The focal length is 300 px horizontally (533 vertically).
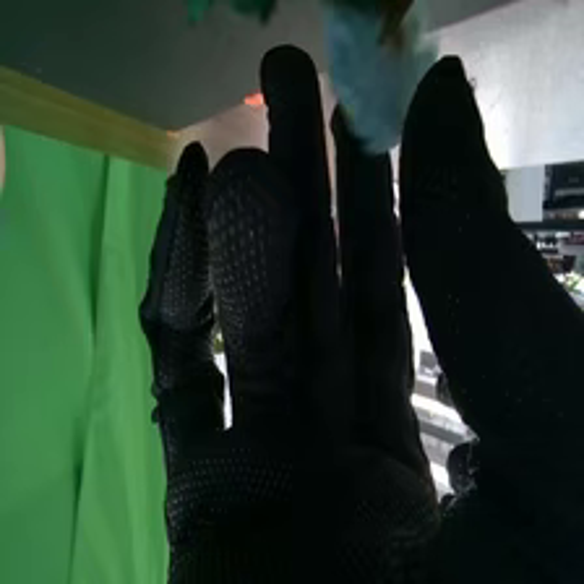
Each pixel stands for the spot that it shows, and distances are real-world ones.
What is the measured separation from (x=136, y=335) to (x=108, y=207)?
1.042ft

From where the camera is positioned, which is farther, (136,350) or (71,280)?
(136,350)

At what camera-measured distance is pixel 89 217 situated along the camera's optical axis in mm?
1045

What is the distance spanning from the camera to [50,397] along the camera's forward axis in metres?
0.97

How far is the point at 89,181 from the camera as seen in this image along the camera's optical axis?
103.9 cm

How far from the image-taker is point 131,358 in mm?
1229

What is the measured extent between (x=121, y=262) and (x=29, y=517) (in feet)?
1.80

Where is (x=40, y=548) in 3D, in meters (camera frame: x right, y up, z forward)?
(-0.840, -0.481, 0.967)

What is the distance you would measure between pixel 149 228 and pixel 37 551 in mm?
741

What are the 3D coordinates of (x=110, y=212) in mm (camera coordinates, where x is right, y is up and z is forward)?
(-701, 166, 1116)

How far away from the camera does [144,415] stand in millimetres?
1299

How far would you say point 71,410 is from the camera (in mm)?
1030

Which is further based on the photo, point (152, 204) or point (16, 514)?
point (152, 204)

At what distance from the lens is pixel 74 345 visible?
3.362ft

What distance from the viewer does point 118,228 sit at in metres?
1.15

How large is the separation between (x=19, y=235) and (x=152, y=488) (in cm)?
78.1

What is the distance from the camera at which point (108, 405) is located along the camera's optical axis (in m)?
1.15

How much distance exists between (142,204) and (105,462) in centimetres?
59.9

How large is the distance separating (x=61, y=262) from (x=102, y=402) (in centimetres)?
34.0

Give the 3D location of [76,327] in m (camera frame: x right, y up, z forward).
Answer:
(-0.765, -0.073, 1.026)

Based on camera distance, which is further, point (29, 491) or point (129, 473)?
point (129, 473)
